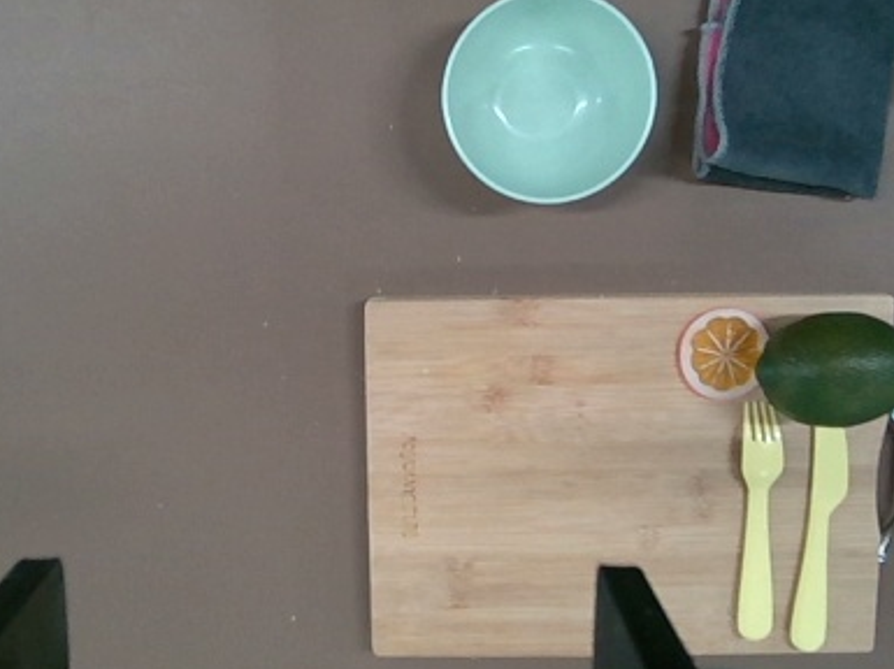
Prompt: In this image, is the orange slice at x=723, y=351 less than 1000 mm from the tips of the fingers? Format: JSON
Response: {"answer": true}

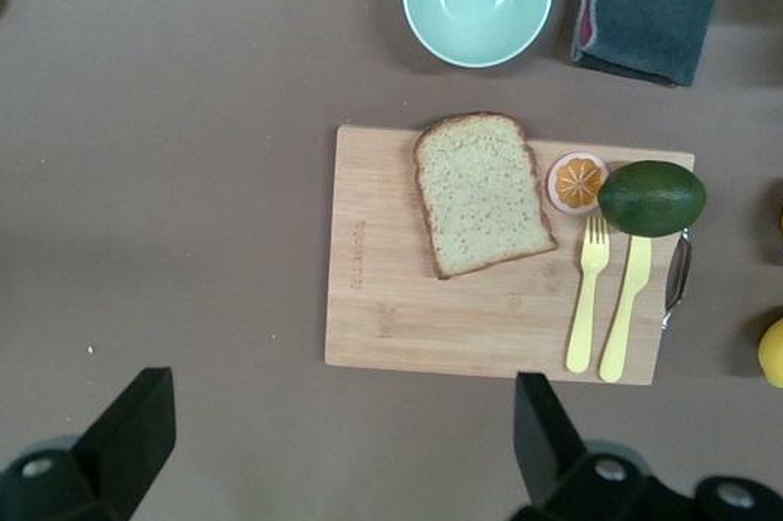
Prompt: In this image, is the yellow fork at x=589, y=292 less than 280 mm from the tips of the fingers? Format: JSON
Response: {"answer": false}

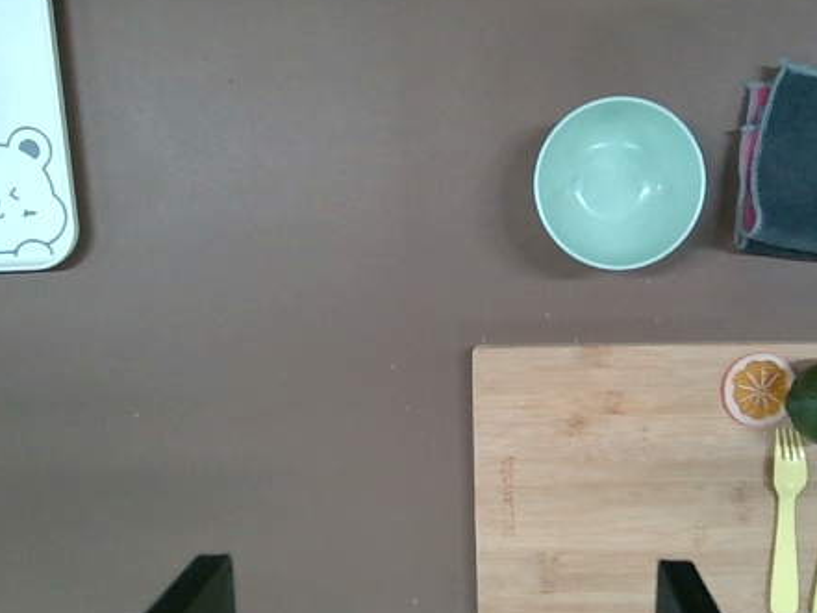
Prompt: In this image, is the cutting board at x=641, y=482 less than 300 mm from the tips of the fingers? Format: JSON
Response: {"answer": false}

